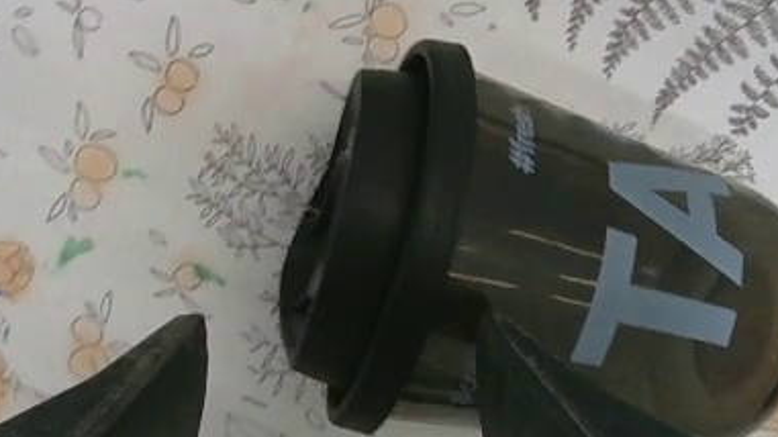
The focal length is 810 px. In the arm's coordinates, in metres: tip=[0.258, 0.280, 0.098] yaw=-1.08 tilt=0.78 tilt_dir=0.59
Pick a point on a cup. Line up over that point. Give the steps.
Cup: at (470, 199)
Spot straight below the gripper: (341, 331)
Error right in the picture ~ 0.023 m
Error up in the picture ~ 0.025 m
Picture right, in the arm's axes = (cos(yaw), sin(yaw)) = (cos(-1.08), sin(-1.08)) = (0.471, -0.882)
Picture up, in the arm's axes = (-sin(yaw), cos(yaw)) = (0.882, 0.471)
Move = error right * picture right + error up * picture up = 0.023 * (0.471, -0.882) + 0.025 * (0.882, 0.471) = (0.033, -0.009) m
New position = tip + move = (0.258, 0.280) + (0.033, -0.009) = (0.291, 0.271) m
Distance to move = sqrt(0.033**2 + (-0.009)**2) = 0.034 m
Already lined up (within 0.02 m)? 0.034 >= 0.02, so no
